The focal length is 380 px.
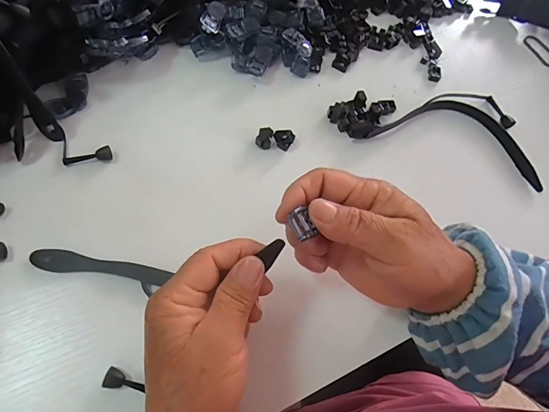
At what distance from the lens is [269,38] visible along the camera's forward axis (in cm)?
37.0

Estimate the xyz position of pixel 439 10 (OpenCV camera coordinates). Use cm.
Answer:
(18.5, -22.0, 43.4)

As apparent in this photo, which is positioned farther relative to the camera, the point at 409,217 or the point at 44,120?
the point at 44,120

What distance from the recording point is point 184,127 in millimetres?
332

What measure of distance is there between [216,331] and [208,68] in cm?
26.5

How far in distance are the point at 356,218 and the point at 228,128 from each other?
0.172 m

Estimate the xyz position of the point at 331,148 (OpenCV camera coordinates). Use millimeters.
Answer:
(51, -52, 343)

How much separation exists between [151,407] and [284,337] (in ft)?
0.363

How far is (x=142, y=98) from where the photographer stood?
1.121ft

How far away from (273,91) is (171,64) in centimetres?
10.1

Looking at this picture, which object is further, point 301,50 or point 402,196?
point 301,50

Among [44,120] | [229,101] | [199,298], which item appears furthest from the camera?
[229,101]

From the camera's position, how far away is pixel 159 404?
0.180 meters

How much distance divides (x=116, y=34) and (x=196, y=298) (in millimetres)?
254

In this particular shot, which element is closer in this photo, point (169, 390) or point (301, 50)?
point (169, 390)

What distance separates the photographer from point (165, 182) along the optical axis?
30.2cm

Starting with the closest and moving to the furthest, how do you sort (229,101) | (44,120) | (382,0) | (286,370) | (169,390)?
1. (169,390)
2. (286,370)
3. (44,120)
4. (229,101)
5. (382,0)

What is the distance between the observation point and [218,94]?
13.89 inches

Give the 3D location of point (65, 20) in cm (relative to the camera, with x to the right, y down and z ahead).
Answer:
(-16.5, -14.6, 29.3)

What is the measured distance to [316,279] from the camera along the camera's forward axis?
0.285m

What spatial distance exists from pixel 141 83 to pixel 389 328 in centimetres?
29.6

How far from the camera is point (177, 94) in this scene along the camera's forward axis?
0.347 meters

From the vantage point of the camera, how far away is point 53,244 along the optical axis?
270 mm
